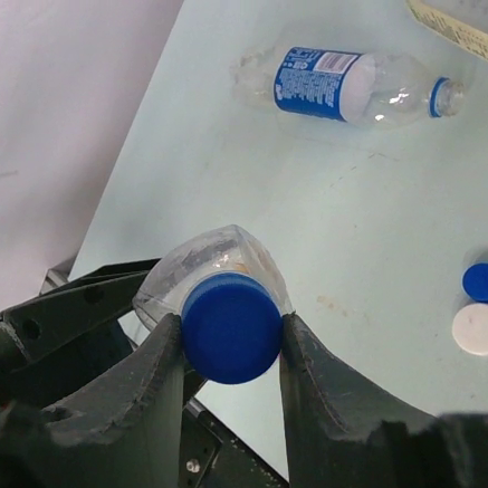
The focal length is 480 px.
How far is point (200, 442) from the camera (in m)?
0.508
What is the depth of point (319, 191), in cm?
47.5
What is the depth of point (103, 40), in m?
0.647
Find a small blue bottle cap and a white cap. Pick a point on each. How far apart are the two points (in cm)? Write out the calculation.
Small blue bottle cap: at (486, 279), depth ≈ 36.4 cm
White cap: at (479, 324), depth ≈ 36.1 cm
Offset across the image ≈ 3.4 cm
Depth offset = 36.4 − 36.1 = 0.3 cm
Total distance = √(offset across the image² + depth offset²) = √(3.4² + 0.3²) = 3.4 cm
